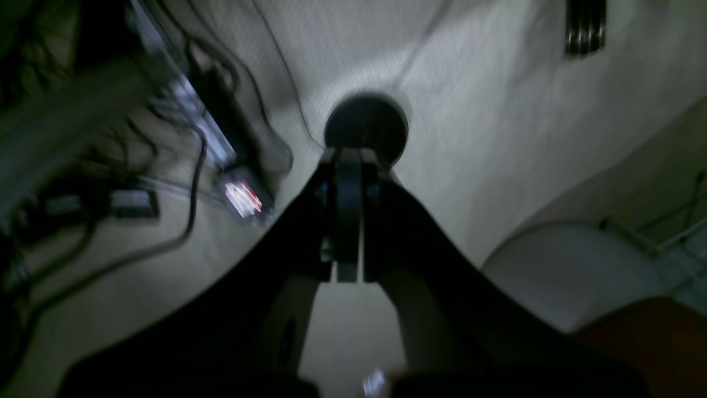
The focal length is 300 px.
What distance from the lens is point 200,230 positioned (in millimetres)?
833

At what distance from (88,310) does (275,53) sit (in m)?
0.93

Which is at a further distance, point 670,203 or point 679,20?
point 670,203

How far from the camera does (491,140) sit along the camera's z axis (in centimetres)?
87.6

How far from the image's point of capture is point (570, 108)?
34.55 inches

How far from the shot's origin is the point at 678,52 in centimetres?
85.7

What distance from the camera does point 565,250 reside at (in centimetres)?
104.4

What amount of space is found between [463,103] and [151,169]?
0.80 m

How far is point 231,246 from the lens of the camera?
881 millimetres

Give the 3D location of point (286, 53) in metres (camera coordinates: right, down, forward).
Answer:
(-0.146, -0.314, 0.653)

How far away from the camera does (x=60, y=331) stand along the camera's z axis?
2.971 ft

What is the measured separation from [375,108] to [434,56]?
0.18 m

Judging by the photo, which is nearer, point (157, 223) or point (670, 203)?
point (157, 223)

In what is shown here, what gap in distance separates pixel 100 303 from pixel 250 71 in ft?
2.68

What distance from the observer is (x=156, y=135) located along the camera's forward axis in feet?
2.25

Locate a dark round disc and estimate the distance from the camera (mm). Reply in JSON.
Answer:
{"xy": [365, 127], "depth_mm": 760}

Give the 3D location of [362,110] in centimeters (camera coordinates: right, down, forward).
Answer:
(2.0, -21.7, 73.7)
